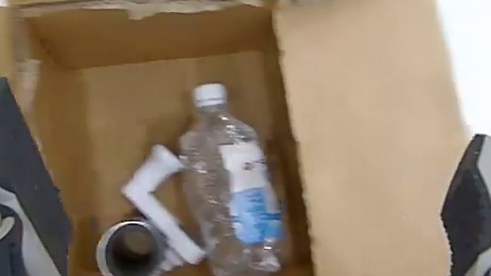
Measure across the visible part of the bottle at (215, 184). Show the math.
Real span ≈ 7.6 cm
Edges: (185, 194), (267, 169)
Span in pixels = √((267 - 185)² + (194 - 169)²) = 86 px
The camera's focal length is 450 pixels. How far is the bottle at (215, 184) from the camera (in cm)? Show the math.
Distance from the camera = focal length × real span / span in pixels = 450 × 7.6 / 86 = 39.8 cm
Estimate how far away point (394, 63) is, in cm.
33.4
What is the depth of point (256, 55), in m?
0.47
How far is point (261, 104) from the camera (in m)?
0.46
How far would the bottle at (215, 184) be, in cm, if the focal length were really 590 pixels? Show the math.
Distance from the camera = focal length × real span / span in pixels = 590 × 7.6 / 86 = 52.1 cm
